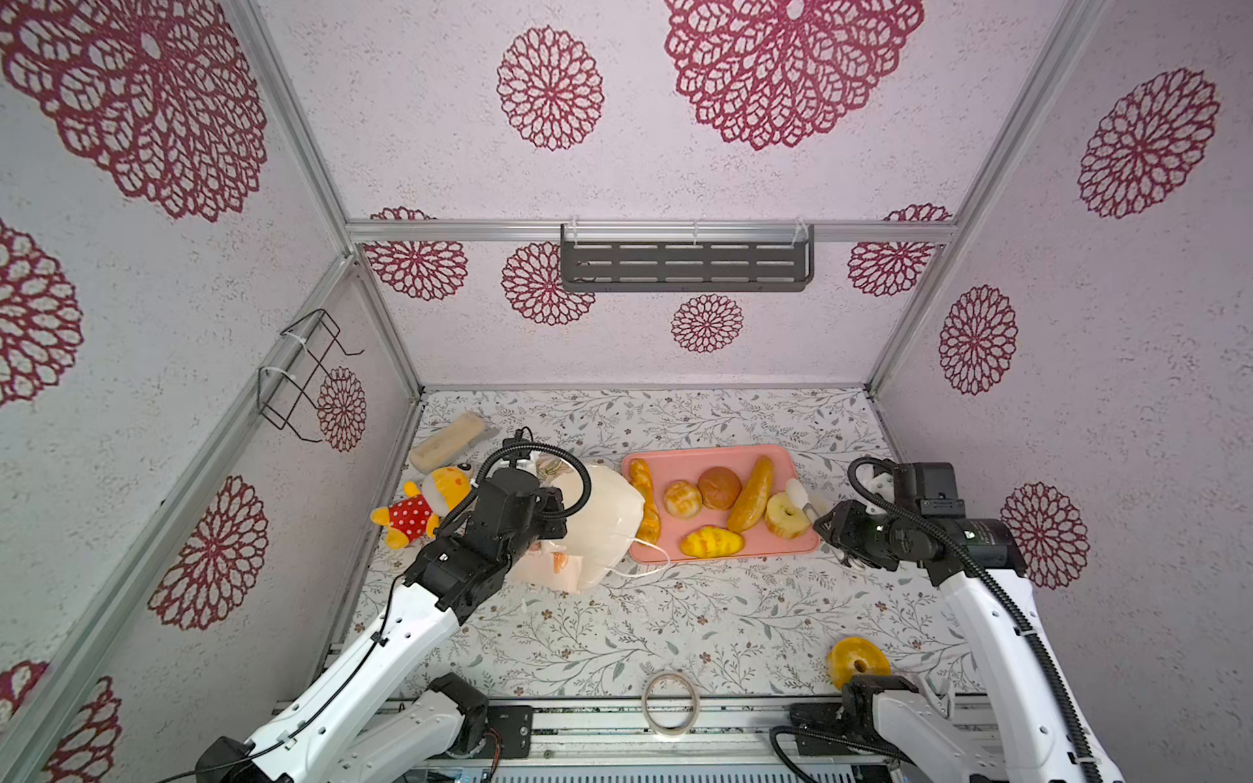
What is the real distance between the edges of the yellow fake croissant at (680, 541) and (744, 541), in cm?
12.3
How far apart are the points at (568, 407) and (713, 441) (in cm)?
36.4
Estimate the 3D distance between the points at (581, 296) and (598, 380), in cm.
25.4
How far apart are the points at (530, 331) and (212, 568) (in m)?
0.736
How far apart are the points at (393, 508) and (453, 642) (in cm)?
28.8
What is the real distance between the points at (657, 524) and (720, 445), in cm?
27.3
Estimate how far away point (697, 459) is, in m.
1.119
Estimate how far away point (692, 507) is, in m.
0.974
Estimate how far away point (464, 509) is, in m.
0.563
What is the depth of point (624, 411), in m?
1.197
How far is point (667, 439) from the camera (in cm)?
113.8
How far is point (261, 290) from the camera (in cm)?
75.3
